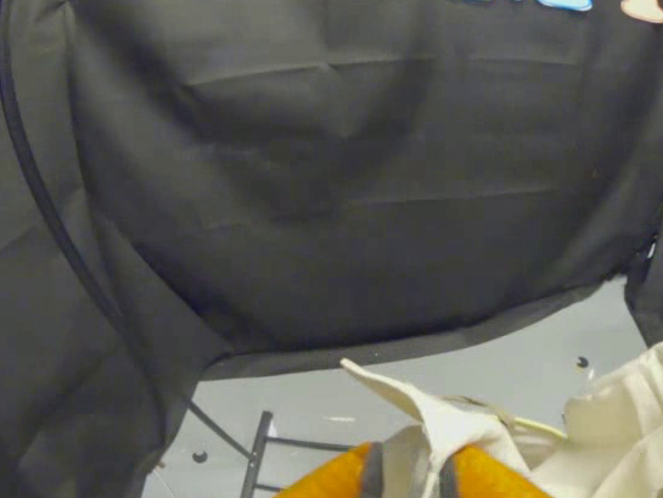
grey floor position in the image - column 479, row 370
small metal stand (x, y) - column 262, row 437
